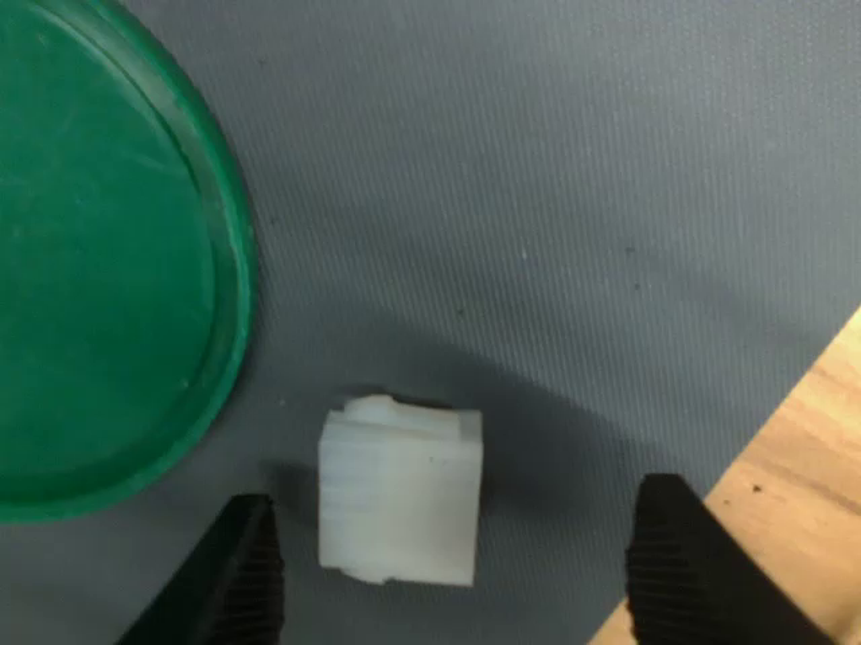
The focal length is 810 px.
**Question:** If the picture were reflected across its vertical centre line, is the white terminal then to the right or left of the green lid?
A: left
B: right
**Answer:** A

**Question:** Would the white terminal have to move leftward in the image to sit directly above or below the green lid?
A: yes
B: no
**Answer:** A

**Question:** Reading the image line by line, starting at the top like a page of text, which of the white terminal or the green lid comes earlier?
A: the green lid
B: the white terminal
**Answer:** A

